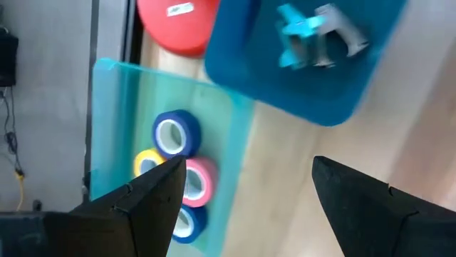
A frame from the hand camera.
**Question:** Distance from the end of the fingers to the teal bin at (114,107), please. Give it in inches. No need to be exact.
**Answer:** 10 in away.

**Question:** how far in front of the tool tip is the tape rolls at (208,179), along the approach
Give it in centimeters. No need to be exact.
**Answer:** Roughly 14 cm.

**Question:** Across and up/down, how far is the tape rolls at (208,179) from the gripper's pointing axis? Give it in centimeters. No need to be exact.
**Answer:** Go 4 cm left and 9 cm down.

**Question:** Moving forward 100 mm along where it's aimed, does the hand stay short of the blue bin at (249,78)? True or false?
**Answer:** True.

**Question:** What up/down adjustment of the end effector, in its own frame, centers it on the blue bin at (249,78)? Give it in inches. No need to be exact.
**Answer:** It's 1 in up in the gripper's frame.

